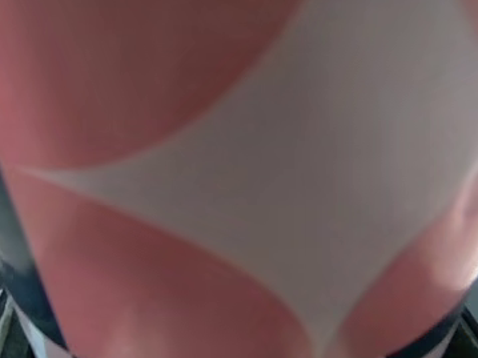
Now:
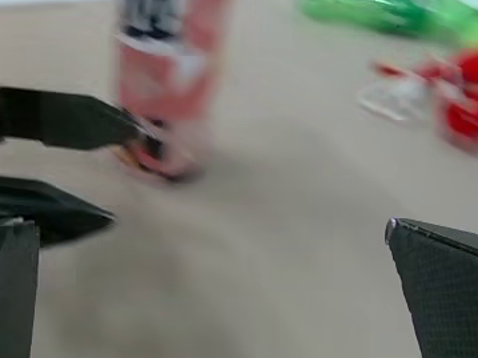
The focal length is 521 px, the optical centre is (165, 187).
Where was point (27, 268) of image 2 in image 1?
on the gripper
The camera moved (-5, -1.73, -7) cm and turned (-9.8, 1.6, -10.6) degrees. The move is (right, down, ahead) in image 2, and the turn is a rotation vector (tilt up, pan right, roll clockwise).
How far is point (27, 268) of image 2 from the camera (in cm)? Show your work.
In image 1: it moves with the camera, so can't triangulate
Depth by eye ≈ 9.2 cm
